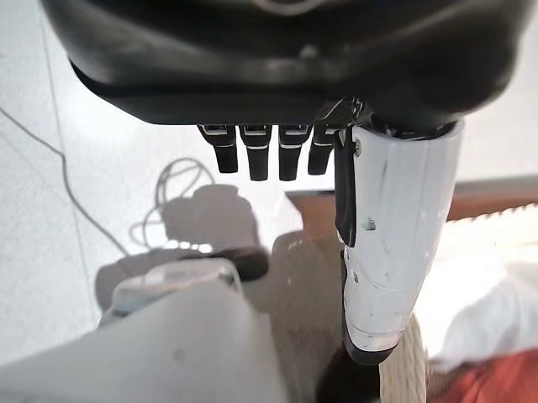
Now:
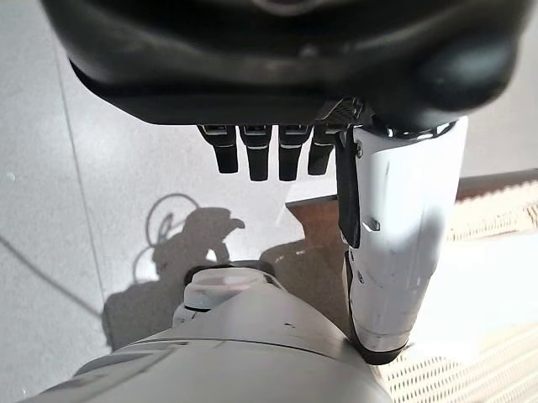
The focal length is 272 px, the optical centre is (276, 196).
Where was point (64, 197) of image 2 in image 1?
[47, 176]
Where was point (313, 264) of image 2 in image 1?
[310, 258]
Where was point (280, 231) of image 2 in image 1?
[277, 221]
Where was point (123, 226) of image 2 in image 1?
[111, 209]
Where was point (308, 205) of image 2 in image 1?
[308, 195]
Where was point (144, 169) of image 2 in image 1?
[133, 149]
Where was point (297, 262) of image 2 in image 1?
[293, 254]
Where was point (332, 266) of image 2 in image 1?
[329, 260]
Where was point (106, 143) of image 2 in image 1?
[93, 120]
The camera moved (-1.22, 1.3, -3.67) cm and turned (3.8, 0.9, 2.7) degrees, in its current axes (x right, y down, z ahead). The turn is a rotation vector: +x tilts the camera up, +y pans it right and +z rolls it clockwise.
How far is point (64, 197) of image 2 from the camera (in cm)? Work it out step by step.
Match in image 1: (47, 176)
Lens distortion: small
Corrected for the turn = (47, 176) rotated by (-3.8, -0.9, -2.7) degrees = (40, 205)
Shift in x = 40 - 64 = -24 px
Pixels from centre = 40 - 276 = -236 px
Depth = (focal length * move right - pixels from centre * move ahead) / shift = (272 * (-1.22) - (-236) * (-3.67)) / (-24) = (-331.84 - 866.12) / (-24) = -1197.96 / (-24) = 49.9 cm
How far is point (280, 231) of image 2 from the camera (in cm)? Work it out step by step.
Match in image 1: (277, 221)
Lens distortion: small
Corrected for the turn = (277, 221) rotated by (-3.8, -0.9, -2.7) degrees = (274, 239)
Shift in y = 239 - 231 = 8 px, too small to triangulate
Depth: about 59.9 cm
